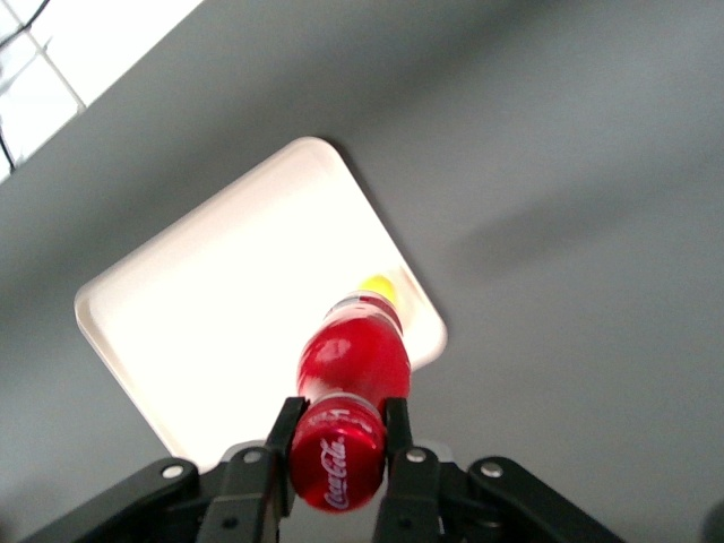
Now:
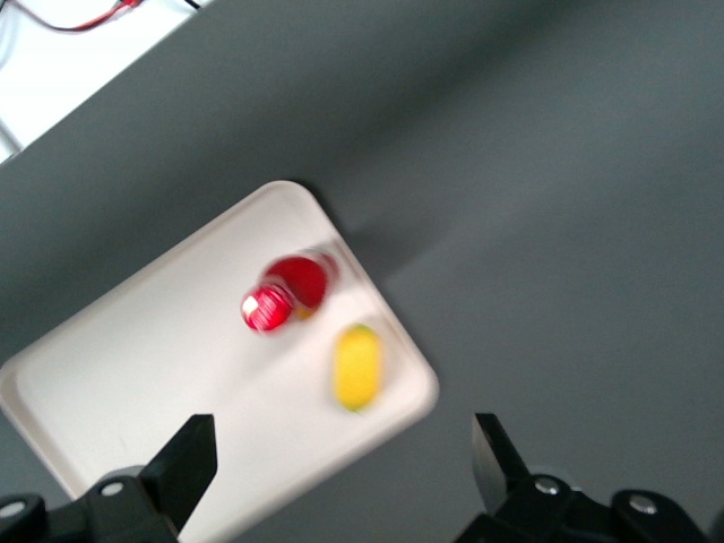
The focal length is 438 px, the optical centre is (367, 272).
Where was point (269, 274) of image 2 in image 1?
moved
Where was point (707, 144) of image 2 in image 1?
out of view
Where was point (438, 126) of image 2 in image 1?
[469, 82]
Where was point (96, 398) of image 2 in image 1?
[152, 327]
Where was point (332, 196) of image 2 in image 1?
[360, 152]
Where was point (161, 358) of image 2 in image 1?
[205, 296]
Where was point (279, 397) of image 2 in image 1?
hidden
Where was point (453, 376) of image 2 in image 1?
[469, 329]
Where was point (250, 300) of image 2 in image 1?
moved
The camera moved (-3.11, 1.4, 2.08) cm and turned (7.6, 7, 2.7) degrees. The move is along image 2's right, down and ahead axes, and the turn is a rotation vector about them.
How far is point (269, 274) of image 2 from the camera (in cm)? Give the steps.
Match in image 1: it moved, so can't triangulate
Depth by eye ≈ 31.4 cm
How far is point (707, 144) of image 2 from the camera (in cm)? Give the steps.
Match in image 1: out of view, so can't triangulate
Depth by eye ≈ 41.9 cm
